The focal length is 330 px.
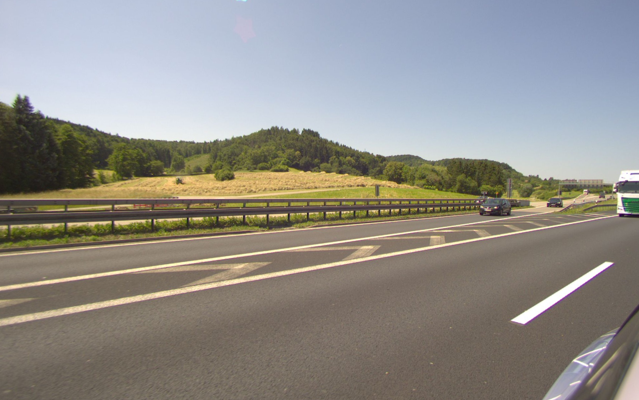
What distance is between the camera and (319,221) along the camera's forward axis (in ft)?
57.2

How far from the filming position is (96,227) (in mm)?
11681

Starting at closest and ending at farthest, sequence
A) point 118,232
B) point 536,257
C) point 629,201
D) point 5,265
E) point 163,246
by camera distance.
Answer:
point 5,265 < point 536,257 < point 163,246 < point 118,232 < point 629,201

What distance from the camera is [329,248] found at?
9499mm

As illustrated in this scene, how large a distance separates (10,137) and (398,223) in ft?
213

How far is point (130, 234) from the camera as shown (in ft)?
37.5

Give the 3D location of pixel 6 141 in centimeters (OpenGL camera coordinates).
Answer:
(-4893, 881, -5152)

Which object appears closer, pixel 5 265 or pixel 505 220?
pixel 5 265

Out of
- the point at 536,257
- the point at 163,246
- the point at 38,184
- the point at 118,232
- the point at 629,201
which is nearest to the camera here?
the point at 536,257

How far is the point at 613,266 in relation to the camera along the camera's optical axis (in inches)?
290

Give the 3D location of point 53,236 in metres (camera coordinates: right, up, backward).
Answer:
(-8.42, -1.10, -10.47)

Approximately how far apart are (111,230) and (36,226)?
2.09 m

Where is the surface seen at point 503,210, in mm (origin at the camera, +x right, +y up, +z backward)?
(14816, -817, -27055)

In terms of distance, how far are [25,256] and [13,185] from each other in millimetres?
60605

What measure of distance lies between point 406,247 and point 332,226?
262 inches

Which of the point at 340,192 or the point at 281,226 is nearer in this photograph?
the point at 281,226

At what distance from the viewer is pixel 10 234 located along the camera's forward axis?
390 inches

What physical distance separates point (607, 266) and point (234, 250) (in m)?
8.68

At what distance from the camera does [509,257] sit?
8249mm

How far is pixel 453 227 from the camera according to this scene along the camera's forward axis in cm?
1634

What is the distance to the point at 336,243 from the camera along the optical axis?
10.6 meters

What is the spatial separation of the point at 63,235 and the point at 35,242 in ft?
4.30

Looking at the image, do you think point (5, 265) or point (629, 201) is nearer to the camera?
point (5, 265)
